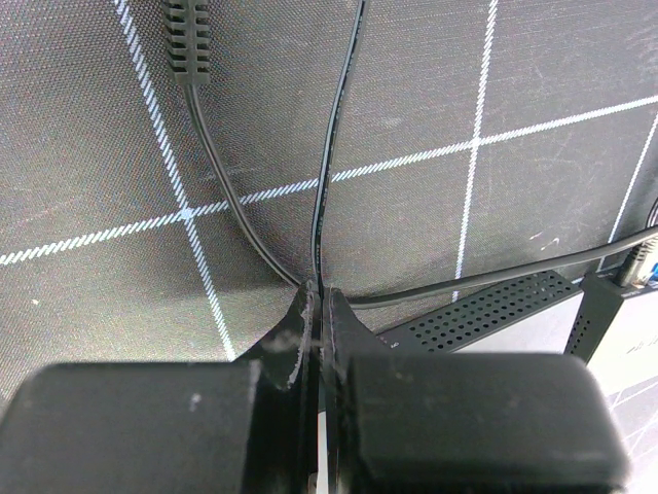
sensor-to-point column 541, row 324 distance (centimeters): 19
point column 368, row 77 range from camera (centimeters): 12
point column 44, row 285 to point column 541, row 324 dist (centimeters): 20
front-most of point column 535, row 108, point column 68, row 214: point column 68, row 214
viewer distance to point column 115, row 259 (centimeters): 12
point column 100, row 340 observed depth (centimeters): 13
point column 44, row 285 depth (from camera) (centimeters): 12
